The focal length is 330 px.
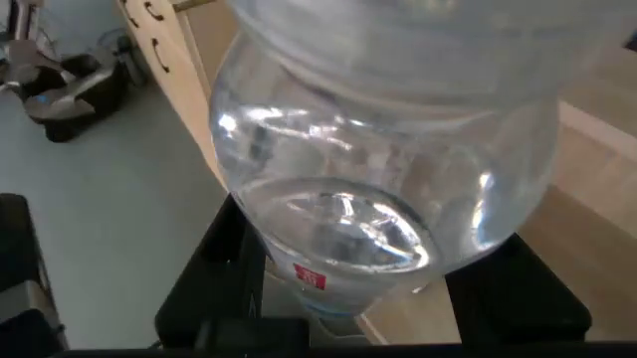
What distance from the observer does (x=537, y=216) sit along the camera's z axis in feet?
1.895

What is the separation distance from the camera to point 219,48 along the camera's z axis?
0.772 m

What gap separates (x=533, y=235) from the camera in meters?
0.558
